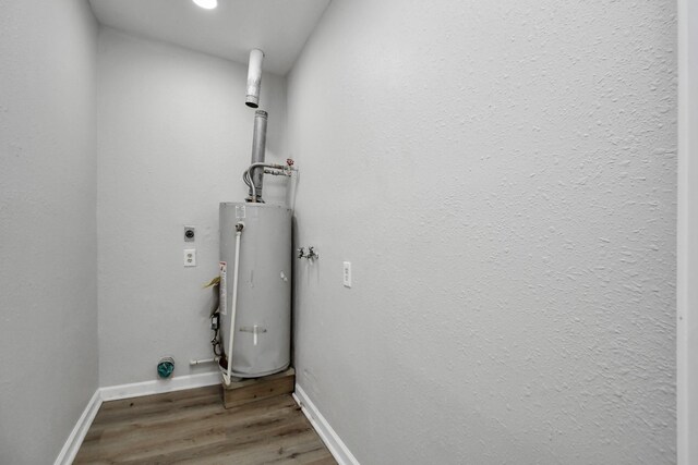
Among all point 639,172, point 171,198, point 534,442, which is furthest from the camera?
point 171,198

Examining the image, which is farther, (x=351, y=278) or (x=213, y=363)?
(x=213, y=363)

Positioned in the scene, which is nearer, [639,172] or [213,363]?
[639,172]

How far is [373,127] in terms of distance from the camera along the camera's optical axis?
1.26 m

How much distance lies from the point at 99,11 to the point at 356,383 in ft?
8.42

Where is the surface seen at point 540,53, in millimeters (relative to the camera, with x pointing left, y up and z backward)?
(-426, 398, -657)

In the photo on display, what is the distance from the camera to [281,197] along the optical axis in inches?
92.4

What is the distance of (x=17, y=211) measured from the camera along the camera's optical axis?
101 cm

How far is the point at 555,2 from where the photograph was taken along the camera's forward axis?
0.63m

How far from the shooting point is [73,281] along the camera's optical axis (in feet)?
4.92

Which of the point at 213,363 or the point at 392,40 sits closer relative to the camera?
the point at 392,40

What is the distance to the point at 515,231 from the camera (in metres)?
0.71

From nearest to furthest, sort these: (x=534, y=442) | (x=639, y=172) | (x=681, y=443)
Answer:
(x=681, y=443) → (x=639, y=172) → (x=534, y=442)

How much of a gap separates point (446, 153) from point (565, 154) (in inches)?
13.1

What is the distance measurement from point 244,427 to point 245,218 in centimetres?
122

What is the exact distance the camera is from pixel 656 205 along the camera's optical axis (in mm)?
492

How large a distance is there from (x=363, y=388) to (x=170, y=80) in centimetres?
230

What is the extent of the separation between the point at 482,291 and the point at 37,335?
1.61m

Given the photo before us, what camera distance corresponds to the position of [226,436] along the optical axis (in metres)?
1.61

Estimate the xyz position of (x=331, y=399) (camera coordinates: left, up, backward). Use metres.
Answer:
(0.10, -0.90, -1.59)

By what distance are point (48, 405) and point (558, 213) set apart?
1933 millimetres

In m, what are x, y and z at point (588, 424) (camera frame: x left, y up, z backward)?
(-0.47, -0.38, -0.58)

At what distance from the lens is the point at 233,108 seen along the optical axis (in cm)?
221
